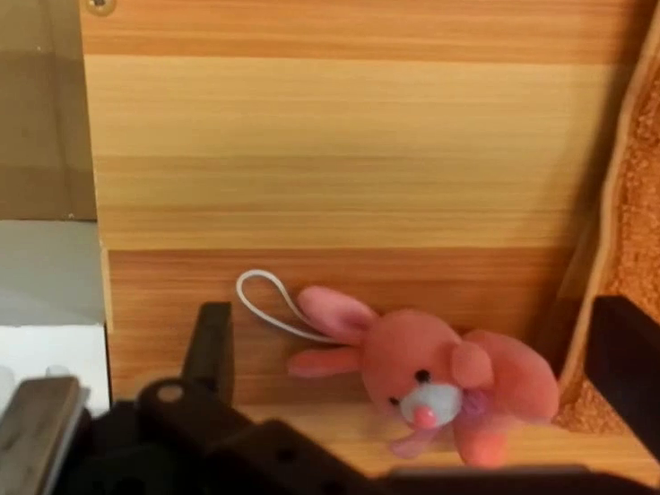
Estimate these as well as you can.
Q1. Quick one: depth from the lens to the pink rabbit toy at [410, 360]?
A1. Approximately 0.203 meters.

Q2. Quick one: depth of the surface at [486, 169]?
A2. Approximately 0.207 meters.

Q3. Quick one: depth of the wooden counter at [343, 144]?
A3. Approximately 0.201 meters.

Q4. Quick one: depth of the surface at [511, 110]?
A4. Approximately 0.200 meters.

